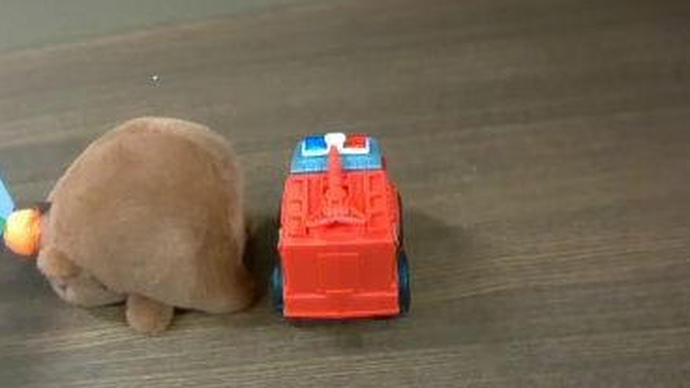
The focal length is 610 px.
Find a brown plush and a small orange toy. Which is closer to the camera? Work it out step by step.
Brown plush: pixel (143, 225), depth ≈ 27.0 cm
Small orange toy: pixel (17, 225), depth ≈ 31.2 cm
Compare the depths: 27.0 < 31.2
Answer: brown plush
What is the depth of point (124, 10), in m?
0.58
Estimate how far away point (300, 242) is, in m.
0.25
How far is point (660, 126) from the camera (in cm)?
37.6
